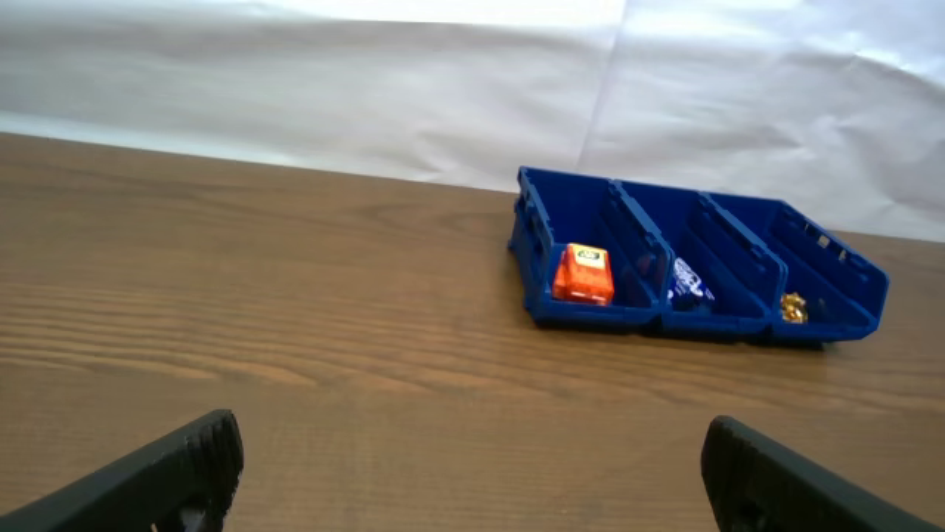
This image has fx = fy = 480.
Laterally, the orange candy seen at column 582, row 278 lies away from the gripper tips by 79 mm to the right.
Laterally, the blue plastic three-compartment tray seen at column 759, row 251 lies away from the gripper tips by 227 mm to the right.
Along the gripper's pointing direction, the blue plastic three-compartment tray seen at column 759, row 251 lies ahead of the fingertips by 302 mm.
Measured along the approach axis, the fingertips are short of the orange candy seen at column 582, row 278 by 278 mm.
